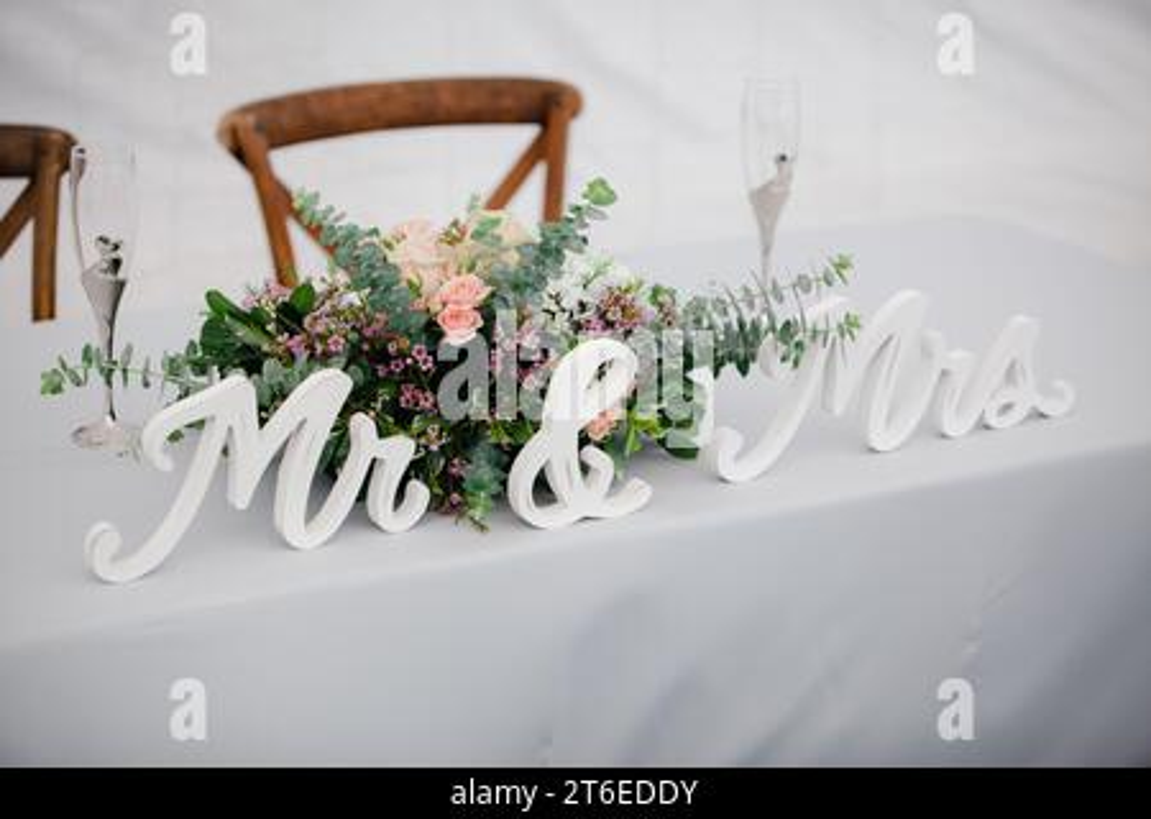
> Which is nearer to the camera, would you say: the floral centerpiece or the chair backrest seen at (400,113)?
floral centerpiece
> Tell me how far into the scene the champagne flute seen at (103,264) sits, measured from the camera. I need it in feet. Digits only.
5.6
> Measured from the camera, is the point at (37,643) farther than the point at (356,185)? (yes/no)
No.
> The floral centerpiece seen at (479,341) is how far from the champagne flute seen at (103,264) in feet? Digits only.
1.1
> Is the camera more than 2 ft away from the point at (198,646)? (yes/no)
Yes.
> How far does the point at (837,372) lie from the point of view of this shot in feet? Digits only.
5.6
